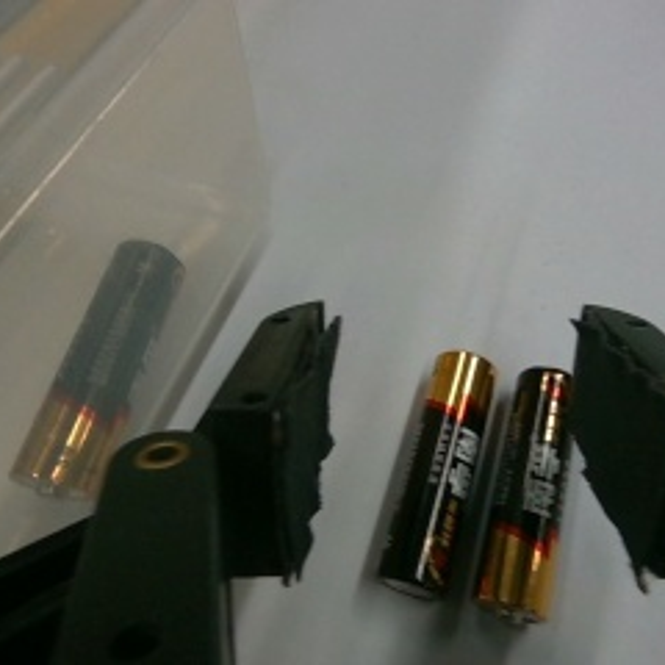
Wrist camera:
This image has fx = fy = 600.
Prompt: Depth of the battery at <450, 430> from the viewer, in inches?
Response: Approximately 4.7 inches.

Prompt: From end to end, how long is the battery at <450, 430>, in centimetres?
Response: Approximately 5.0 centimetres.

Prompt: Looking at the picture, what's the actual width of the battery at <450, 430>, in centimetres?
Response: Approximately 1.3 centimetres.

